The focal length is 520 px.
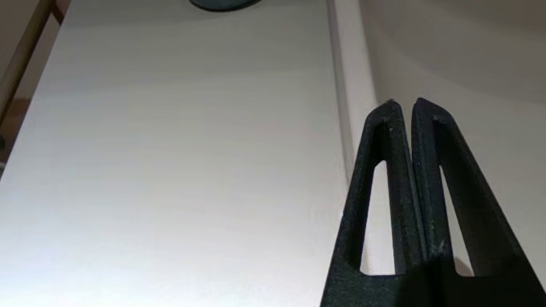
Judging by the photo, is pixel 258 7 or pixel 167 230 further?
pixel 258 7

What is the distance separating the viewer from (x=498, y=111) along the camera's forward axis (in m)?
0.395

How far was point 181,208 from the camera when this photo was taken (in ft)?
1.084

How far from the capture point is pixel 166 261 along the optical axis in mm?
310

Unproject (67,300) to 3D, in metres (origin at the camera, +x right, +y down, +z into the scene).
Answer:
(-0.109, 0.080, 0.307)

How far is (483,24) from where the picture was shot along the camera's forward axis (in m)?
0.437

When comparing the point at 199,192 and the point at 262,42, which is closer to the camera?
the point at 199,192

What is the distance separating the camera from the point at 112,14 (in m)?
0.464

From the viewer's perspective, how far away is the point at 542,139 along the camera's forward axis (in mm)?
378

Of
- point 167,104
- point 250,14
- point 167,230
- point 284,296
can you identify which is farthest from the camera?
point 250,14

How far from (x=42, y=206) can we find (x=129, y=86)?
0.106 metres

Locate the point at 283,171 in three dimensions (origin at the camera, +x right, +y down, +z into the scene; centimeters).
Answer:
(0.8, 1.1, 33.5)

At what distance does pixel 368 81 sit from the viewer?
283mm

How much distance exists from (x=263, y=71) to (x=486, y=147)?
17.6 centimetres

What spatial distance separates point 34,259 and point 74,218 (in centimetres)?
3.0

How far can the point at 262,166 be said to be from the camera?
339mm

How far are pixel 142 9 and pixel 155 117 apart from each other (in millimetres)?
130
